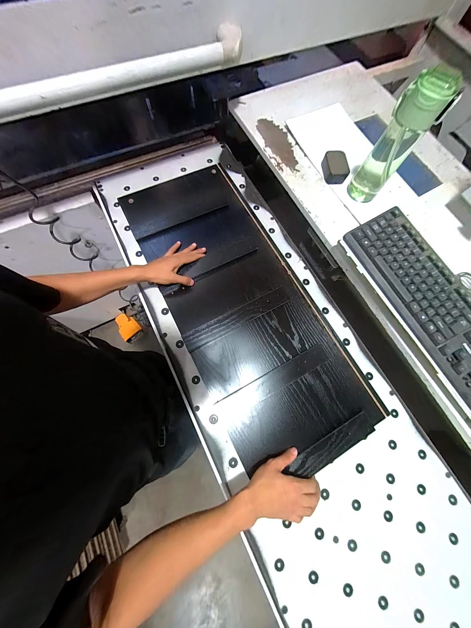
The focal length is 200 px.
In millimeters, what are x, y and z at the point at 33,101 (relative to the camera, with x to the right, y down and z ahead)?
(-386, -406, 384)

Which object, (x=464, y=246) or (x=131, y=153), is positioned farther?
(x=131, y=153)

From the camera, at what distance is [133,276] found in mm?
474

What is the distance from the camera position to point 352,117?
0.629m

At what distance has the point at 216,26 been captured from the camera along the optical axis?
539mm

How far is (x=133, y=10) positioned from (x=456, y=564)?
1.294 metres

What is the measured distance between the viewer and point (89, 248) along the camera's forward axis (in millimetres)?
804

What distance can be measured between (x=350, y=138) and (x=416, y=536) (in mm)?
1033

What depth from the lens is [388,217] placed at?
0.448m

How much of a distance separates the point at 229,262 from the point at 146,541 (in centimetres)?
58.3

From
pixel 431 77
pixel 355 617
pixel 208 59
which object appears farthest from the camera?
pixel 208 59

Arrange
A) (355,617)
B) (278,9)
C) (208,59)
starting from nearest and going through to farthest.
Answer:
1. (355,617)
2. (208,59)
3. (278,9)

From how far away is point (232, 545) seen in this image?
40.53 inches

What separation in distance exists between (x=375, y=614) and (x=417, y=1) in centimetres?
166.6

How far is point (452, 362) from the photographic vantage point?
15.32 inches

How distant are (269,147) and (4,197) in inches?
32.36

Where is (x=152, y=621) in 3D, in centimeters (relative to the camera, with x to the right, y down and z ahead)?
(-40.8, 151.8, 99.5)

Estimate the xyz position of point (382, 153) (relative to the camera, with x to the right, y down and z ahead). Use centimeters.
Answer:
(34.1, -37.1, 46.7)

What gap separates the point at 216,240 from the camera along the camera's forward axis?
1.955ft

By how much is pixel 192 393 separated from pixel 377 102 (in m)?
1.066

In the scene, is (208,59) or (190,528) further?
(208,59)

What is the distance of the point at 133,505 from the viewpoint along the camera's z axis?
43.13 inches

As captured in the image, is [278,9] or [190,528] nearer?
[190,528]
